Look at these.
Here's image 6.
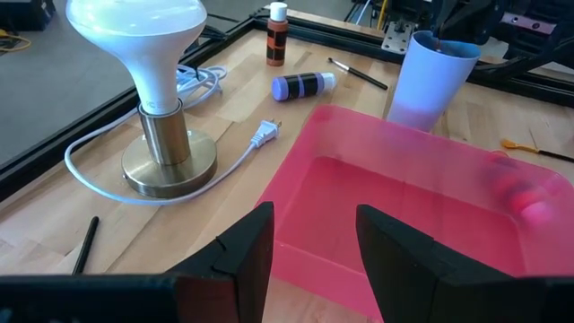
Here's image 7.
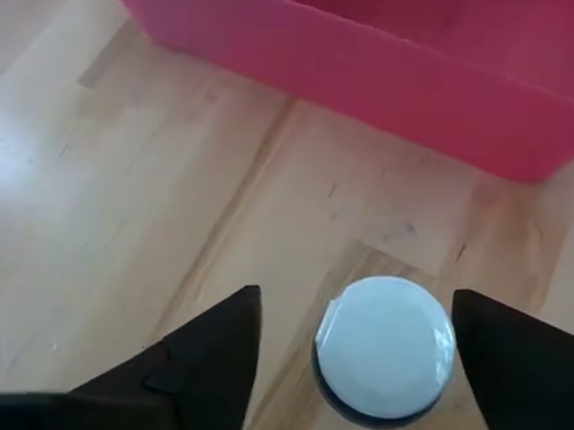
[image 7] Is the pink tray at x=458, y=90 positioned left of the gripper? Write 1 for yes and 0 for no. 0
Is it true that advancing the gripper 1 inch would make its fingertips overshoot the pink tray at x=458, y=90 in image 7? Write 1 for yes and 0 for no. 0
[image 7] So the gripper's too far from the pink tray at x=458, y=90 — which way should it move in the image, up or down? up
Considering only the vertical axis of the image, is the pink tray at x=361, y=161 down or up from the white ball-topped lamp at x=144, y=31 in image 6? down
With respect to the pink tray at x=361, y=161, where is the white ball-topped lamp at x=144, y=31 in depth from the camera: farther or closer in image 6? closer
